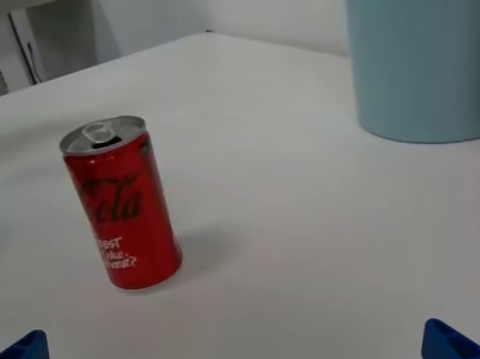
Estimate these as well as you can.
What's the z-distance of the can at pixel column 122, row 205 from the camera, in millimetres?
It's roughly 294 mm from the lens.
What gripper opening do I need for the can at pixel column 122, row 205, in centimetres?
Around 4.7 cm, I'd say.
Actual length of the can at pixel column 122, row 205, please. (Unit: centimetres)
It measures roughly 11.0 cm.
